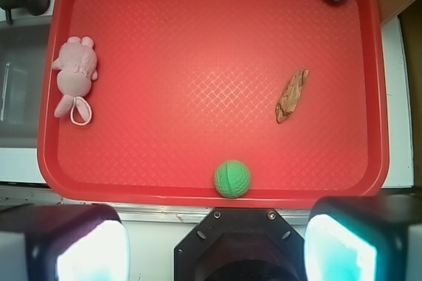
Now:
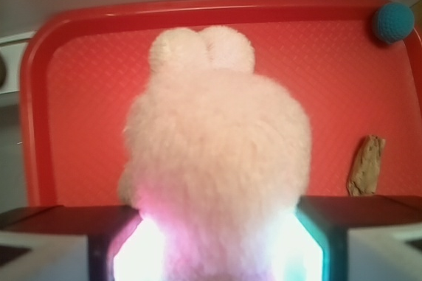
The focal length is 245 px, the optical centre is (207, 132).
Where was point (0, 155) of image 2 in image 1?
[35, 54]
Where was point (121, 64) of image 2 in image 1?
[121, 1]
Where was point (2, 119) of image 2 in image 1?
[41, 32]
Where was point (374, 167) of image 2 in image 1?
[295, 91]
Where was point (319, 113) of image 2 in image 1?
[263, 50]
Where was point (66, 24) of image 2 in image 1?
out of view
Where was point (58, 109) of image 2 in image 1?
[76, 27]
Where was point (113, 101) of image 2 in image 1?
[111, 24]
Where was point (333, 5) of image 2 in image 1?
out of view
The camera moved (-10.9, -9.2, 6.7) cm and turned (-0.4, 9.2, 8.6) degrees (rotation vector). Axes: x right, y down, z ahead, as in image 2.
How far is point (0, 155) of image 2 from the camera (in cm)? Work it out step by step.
In image 1: (35, 54)
Lens distortion: too large to triangulate
Depth: about 21.4 cm
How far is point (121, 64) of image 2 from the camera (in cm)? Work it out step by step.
In image 1: (121, 1)
Lens distortion: too large to triangulate
Depth: about 22.7 cm
